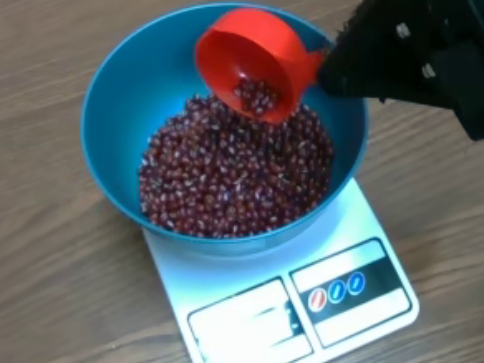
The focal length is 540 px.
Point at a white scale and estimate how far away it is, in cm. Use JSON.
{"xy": [295, 307], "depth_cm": 35.6}
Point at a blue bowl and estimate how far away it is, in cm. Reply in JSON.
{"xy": [116, 105], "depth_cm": 34.1}
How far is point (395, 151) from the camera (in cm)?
42.4
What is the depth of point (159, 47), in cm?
34.9
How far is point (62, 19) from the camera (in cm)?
47.4
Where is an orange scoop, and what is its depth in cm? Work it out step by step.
Location: (254, 58)
Endpoints: (212, 25), (299, 102)
Size in the image = sqrt((299 - 212)^2 + (102 - 25)^2) = 116 px
Real size ≈ 5.9 cm
Distance = focal length * real size / size in the image = 540 * 5.9 / 116 = 27.5 cm
